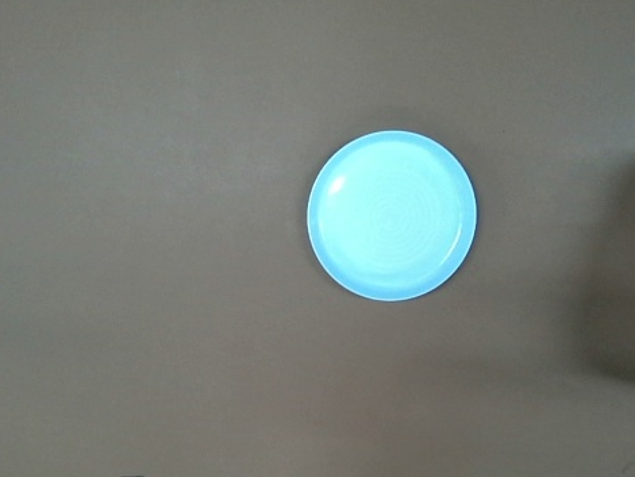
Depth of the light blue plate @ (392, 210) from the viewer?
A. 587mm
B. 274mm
A
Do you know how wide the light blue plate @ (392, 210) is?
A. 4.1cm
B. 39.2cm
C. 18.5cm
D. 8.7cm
C
